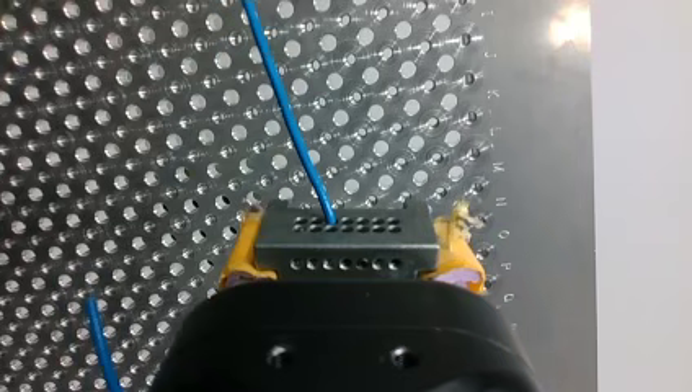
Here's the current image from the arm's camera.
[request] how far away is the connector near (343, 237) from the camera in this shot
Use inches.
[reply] roughly 4.7 inches
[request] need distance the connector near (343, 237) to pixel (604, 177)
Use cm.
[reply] roughly 21.3 centimetres
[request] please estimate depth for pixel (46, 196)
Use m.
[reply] roughly 0.309 metres
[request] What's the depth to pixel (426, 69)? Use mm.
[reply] roughly 261 millimetres
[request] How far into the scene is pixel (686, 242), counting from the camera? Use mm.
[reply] roughly 283 millimetres
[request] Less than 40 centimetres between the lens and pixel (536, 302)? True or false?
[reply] true
